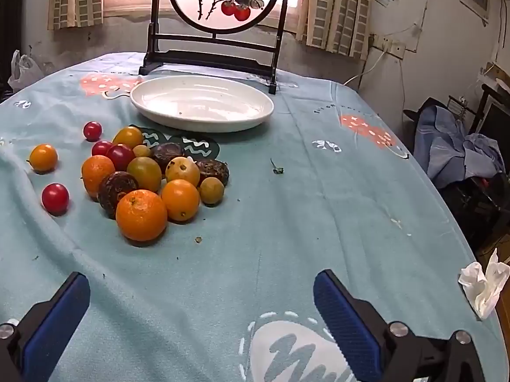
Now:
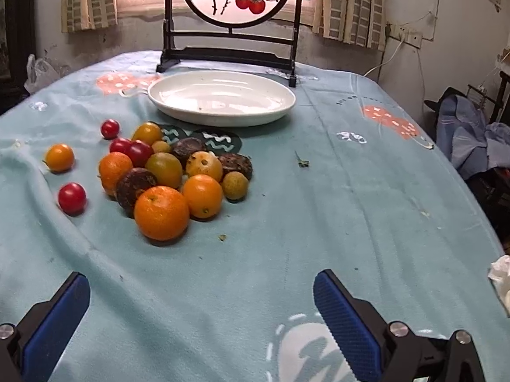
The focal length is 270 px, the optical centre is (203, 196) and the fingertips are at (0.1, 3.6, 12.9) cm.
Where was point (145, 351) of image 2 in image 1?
[127, 344]
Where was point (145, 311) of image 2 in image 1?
[126, 307]
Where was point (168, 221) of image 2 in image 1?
[148, 223]
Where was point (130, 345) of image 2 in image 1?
[113, 339]
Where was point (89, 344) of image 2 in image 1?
[74, 338]
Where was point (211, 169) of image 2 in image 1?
[189, 174]
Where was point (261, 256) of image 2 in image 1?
[235, 258]
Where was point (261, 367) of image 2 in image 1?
[234, 360]
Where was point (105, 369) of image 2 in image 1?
[90, 361]
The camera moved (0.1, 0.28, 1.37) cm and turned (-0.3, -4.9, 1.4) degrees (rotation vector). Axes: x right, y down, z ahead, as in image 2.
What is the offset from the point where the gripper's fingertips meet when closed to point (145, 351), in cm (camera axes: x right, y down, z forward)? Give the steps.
Same point in image 1: (127, 344)
Lens distortion: too large to triangulate
Depth by eye ≈ 13.8 cm
Right of the camera ≈ -3.4 cm
Down from the camera ≈ 9.1 cm
Offset = (right, down, depth) - fingertips = (-3.4, 9.1, 13.8) - (0.1, 3.6, 12.9) = (-3.5, 5.5, 0.9) cm
Is that point where the fingertips would close? no
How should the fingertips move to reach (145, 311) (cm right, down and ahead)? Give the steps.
Same point in image 1: (126, 307)
Lens distortion: too large to triangulate
Depth by eye ≈ 15.0 cm
Right of the camera ≈ -3.5 cm
Down from the camera ≈ 6.9 cm
Offset = (right, down, depth) - fingertips = (-3.5, 6.9, 15.0) - (0.1, 3.6, 12.9) = (-3.6, 3.3, 2.1) cm
Is that point where the fingertips would close? no
